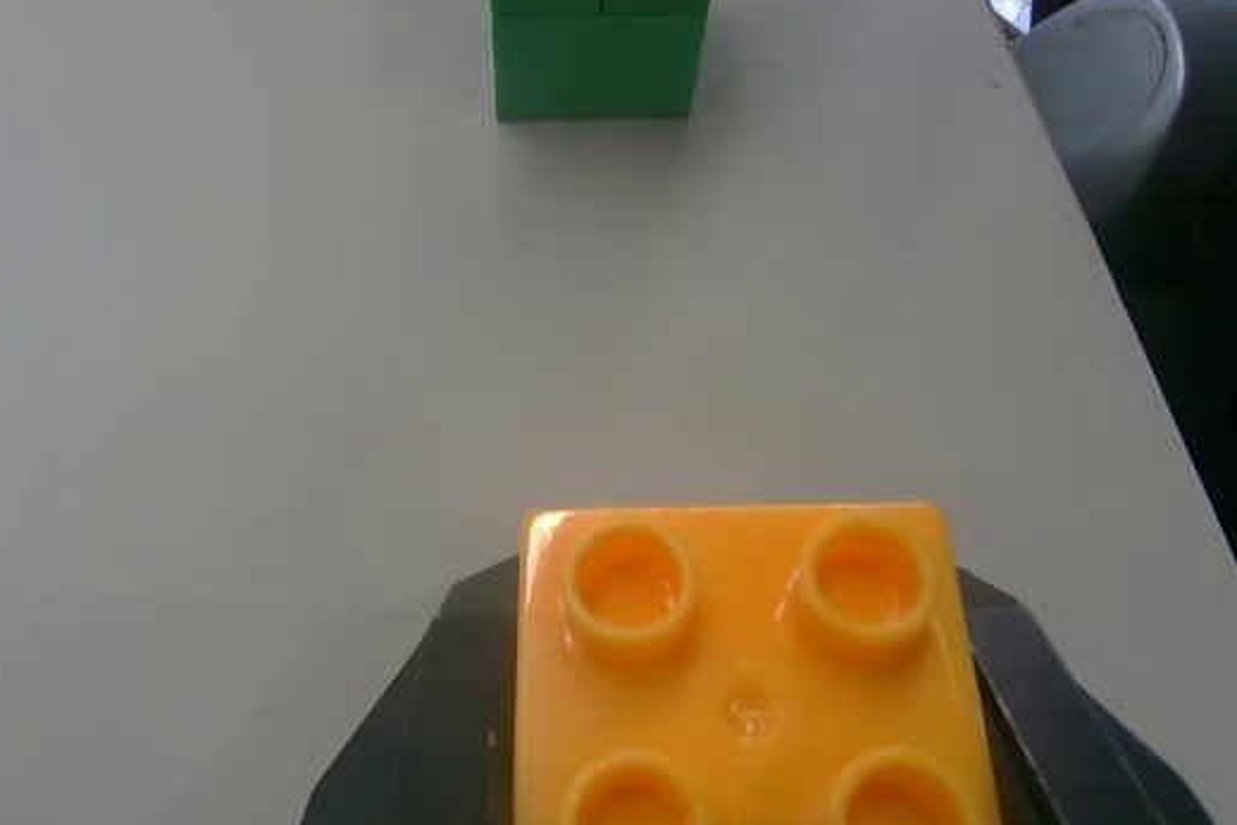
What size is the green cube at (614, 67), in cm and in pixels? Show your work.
Actual size ≈ 3.1 cm
Edges: (496, 67), (697, 67)
Size in pixels = 697 - 496 = 201 px
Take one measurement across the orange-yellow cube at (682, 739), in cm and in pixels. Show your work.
Actual size ≈ 3.4 cm
Edges: (516, 739), (985, 739)
Size in pixels = 985 - 516 = 469 px
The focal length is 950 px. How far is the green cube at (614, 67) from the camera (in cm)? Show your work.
Depth = focal length · actual size / size in pixels = 950 · 3.1 / 201 = 14.7 cm
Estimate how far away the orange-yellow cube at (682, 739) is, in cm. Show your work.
Depth = focal length · actual size / size in pixels = 950 · 3.4 / 469 = 6.9 cm
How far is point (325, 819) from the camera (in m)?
0.066
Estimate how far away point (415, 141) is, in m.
0.151
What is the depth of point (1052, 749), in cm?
6.8
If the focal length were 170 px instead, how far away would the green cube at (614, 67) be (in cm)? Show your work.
Depth = focal length · actual size / size in pixels = 170 · 3.1 / 201 = 2.6 cm
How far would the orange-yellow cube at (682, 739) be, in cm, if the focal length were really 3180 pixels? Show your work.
Depth = focal length · actual size / size in pixels = 3180 · 3.4 / 469 = 23.1 cm
